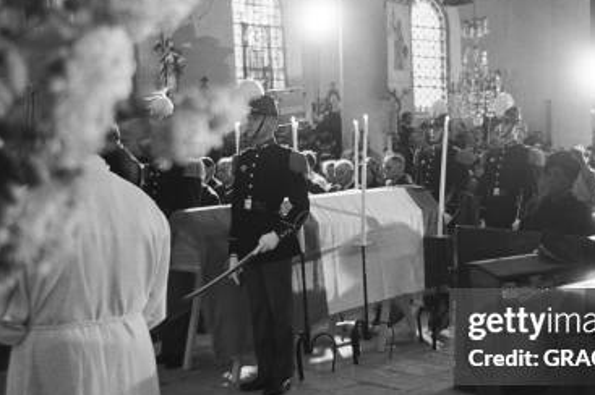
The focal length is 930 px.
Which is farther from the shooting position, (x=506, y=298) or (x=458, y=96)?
(x=458, y=96)

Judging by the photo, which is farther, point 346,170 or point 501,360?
point 346,170

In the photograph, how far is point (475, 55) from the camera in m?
23.0

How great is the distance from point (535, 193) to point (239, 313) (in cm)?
361

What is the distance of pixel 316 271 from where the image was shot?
22.1 ft

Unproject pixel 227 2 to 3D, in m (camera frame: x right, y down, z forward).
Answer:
(-1.54, -4.34, 21.06)

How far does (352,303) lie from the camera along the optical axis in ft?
23.0

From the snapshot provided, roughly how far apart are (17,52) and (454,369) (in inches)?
213

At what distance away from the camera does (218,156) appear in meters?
13.0

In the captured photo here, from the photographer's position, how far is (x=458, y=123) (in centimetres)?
1369

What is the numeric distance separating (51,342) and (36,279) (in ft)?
0.72

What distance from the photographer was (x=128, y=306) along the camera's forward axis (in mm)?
2840

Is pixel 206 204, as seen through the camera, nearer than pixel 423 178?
Yes

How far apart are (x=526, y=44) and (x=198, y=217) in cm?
2205

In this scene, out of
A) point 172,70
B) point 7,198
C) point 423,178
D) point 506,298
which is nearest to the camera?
point 7,198

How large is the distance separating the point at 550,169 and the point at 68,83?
4.64 m

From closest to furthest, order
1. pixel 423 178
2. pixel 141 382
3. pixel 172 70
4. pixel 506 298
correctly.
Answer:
pixel 141 382, pixel 506 298, pixel 423 178, pixel 172 70

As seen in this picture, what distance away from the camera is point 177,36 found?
63.4 feet

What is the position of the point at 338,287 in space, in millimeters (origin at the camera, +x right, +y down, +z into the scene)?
(300, 665, 6884)

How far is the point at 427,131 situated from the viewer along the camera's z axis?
13954mm

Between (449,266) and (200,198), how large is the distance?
1.94 m

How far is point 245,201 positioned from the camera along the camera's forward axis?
19.0 feet

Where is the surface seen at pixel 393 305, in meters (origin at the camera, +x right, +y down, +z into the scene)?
(0.79, 0.89, 7.62)
